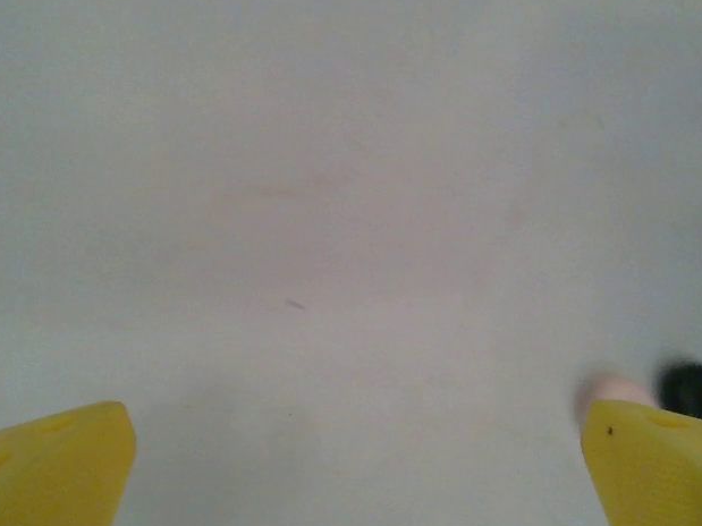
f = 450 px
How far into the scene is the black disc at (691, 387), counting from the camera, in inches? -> Around 11.2 inches.
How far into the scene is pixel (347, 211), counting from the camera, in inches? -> Around 10.4 inches.
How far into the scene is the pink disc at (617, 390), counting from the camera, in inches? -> Around 11.3 inches.
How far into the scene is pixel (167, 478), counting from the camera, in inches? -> Around 7.9 inches.
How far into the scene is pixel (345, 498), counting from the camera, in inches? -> Around 8.7 inches.
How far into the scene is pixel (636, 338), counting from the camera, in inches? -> Around 12.0 inches.
